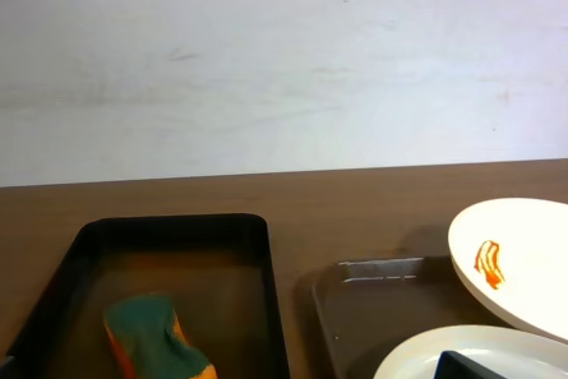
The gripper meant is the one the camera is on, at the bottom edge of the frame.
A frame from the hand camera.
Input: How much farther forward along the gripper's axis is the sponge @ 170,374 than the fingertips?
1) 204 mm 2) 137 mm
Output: 2
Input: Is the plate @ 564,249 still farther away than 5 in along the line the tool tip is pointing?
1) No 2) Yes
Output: 2
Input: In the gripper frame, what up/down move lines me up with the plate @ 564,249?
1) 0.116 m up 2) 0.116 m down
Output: 2
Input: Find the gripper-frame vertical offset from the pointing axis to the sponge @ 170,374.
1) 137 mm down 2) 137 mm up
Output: 1
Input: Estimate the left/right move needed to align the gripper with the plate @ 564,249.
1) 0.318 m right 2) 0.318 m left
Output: 1
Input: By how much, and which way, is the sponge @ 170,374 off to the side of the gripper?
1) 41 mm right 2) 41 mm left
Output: 2
